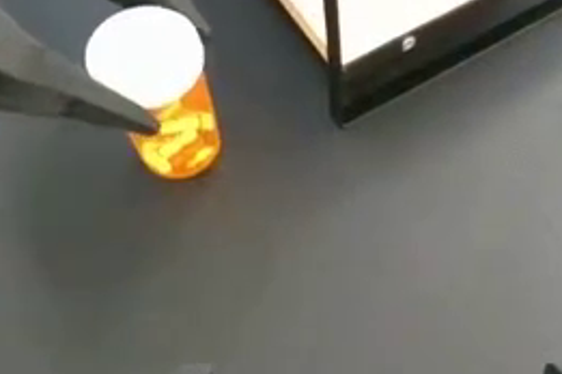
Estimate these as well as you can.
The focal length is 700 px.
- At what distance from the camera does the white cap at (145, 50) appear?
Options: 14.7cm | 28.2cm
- 28.2cm
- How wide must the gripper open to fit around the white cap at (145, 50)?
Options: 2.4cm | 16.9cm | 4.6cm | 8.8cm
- 4.6cm
